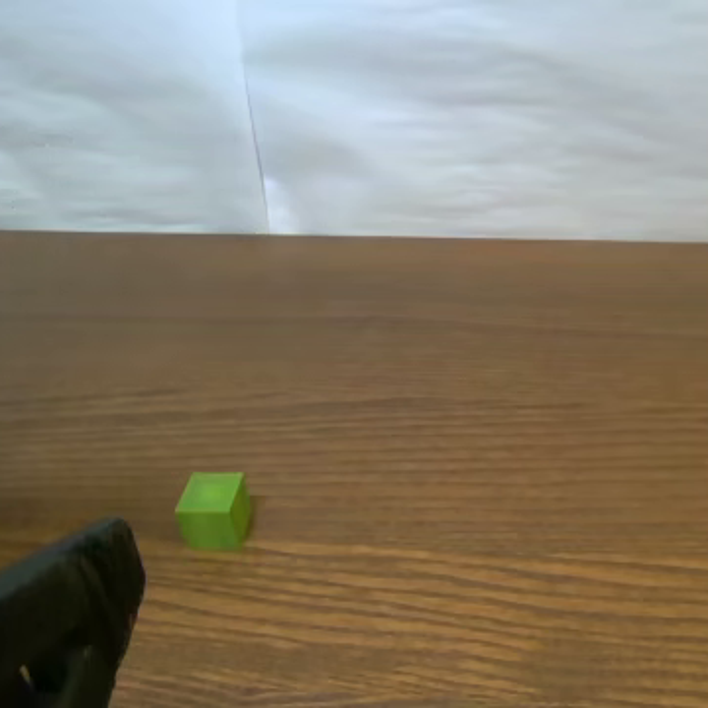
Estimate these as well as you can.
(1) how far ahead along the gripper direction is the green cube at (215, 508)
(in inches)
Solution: The green cube at (215, 508) is 6.4 in ahead.
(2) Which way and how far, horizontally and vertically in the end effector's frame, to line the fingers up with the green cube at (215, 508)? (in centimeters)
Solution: Move the gripper 11.6 cm left and 13.4 cm down.
